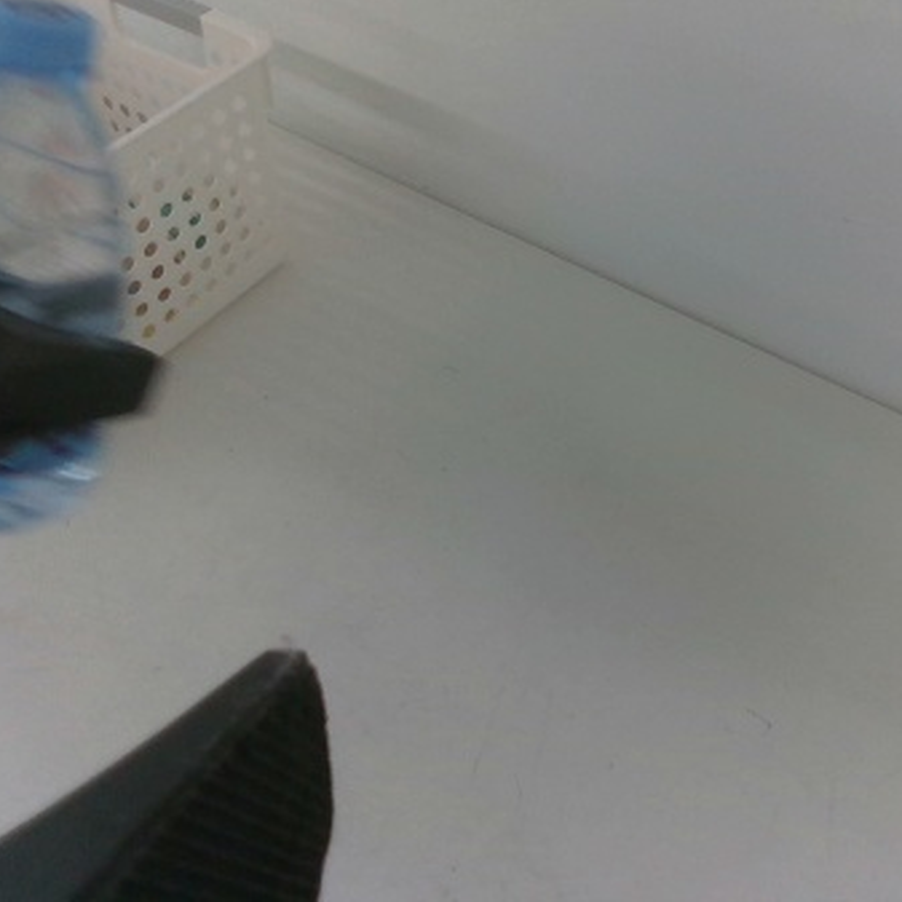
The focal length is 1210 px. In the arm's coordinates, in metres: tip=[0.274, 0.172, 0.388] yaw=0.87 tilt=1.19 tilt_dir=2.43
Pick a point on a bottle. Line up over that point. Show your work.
Bottle: at (30, 234)
Going straight down, the gripper lands: below the picture
Gap right in the picture ≈ -0.168 m
Gap up in the picture ≈ 0.213 m
Picture right, in the arm's axes = (cos(yaw), sin(yaw)) = (cos(0.87), sin(0.87)) = (0.645, 0.764)
Picture up, in the arm's axes = (-sin(yaw), cos(yaw)) = (-0.764, 0.645)
Move = gap right · picture right + gap up · picture up = -0.168 · (0.645, 0.764) + 0.213 · (-0.764, 0.645) = (-0.271, 0.009) m
Goal = tip + move = (0.274, 0.172) + (-0.271, 0.009) = (0.003, 0.181) m
Distance to move = √((-0.271)² + 0.009²) = 0.271 m
Lined up already (within 0.02 m)? 0.271 ≥ 0.02, so no
